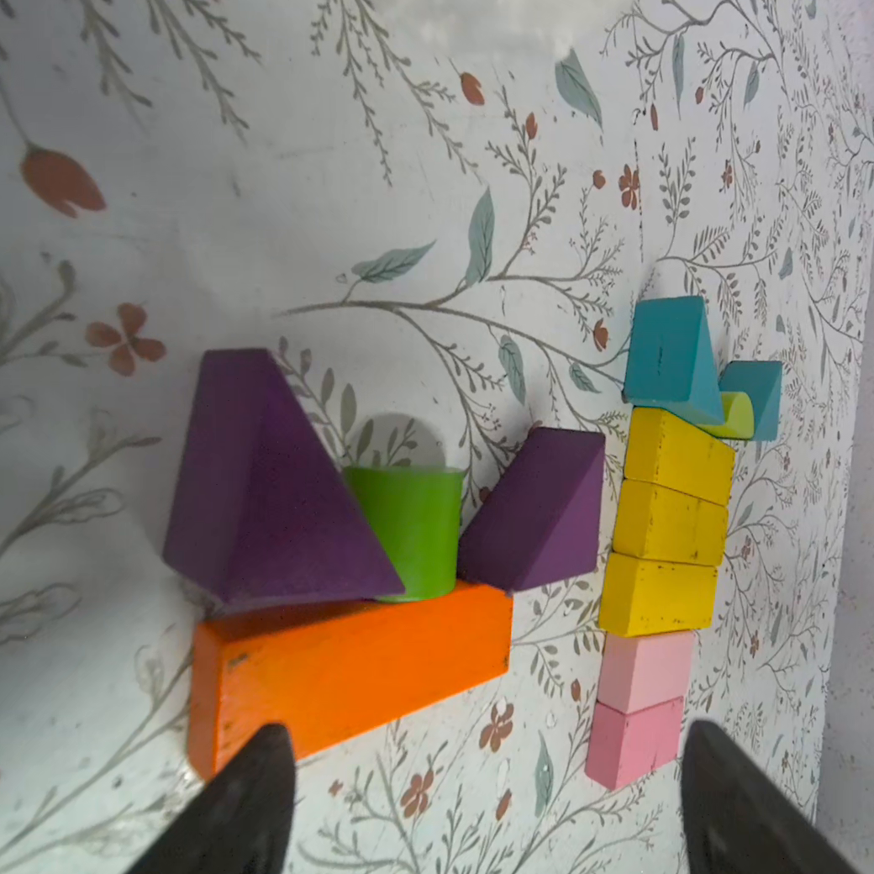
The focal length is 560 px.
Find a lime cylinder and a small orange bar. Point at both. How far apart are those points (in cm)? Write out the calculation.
Lime cylinder: at (431, 513), depth ≈ 13.7 cm
Small orange bar: at (330, 667), depth ≈ 11.9 cm
Difference across the image ≈ 3.4 cm
Depth difference = 13.7 - 11.9 = 1.8 cm
Straight-line distance = √(difference across the image² + depth difference²) = √(3.4² + 1.8²) = 3.8 cm
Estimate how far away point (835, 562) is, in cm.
50.5
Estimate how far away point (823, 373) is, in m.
0.43
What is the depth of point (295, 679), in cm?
11.4
